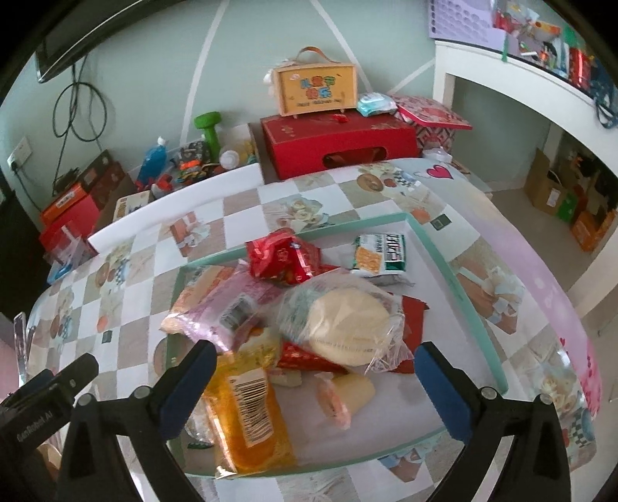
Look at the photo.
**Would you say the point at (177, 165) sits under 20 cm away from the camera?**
no

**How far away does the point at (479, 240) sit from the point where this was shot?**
~23 cm

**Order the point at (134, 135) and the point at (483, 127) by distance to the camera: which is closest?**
the point at (134, 135)

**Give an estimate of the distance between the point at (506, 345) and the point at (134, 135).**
~89 cm

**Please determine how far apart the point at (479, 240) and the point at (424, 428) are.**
~22 cm

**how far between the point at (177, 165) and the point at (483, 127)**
~121 cm

